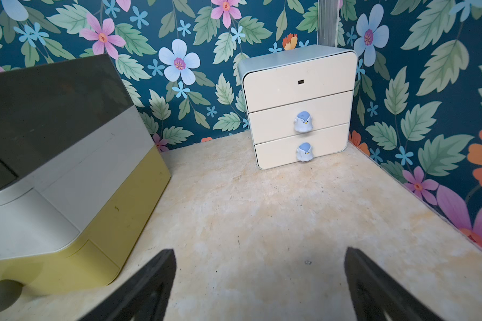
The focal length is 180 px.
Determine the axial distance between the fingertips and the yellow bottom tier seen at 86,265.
About 7cm, forward only.
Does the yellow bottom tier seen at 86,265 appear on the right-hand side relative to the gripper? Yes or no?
No.
